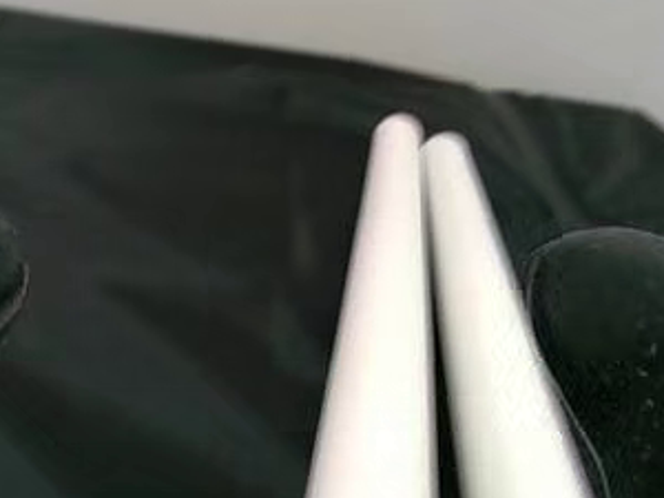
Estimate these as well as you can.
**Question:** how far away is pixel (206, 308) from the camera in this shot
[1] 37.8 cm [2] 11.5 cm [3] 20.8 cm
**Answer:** 1

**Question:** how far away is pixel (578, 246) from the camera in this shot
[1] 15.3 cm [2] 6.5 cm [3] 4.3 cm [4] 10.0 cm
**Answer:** 4

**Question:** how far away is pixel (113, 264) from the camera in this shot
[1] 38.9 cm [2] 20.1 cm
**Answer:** 1

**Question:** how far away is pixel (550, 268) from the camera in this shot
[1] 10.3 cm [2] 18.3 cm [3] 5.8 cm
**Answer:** 1

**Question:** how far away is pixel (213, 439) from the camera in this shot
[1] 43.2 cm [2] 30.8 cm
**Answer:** 2

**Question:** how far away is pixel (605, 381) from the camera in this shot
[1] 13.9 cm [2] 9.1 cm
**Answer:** 2

